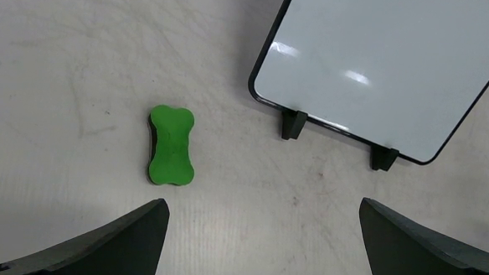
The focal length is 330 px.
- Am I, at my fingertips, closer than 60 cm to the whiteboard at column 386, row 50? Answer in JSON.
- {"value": true}
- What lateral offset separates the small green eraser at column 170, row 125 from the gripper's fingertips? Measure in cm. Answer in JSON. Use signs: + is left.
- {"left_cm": 8.5}
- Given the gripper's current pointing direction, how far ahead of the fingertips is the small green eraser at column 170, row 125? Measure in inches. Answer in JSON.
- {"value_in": 5.3}
